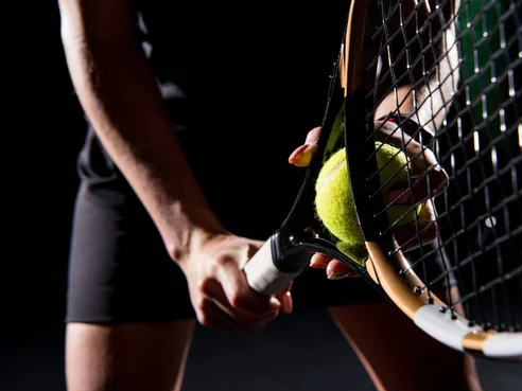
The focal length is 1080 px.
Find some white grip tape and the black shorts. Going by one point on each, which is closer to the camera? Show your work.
White grip tape: at (266, 272), depth ≈ 80.4 cm
Black shorts: at (142, 258), depth ≈ 94.5 cm
Comparison: 80.4 < 94.5
Closer: white grip tape
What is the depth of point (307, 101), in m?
0.984
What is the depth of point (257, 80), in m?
0.975
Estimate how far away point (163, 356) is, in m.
0.931
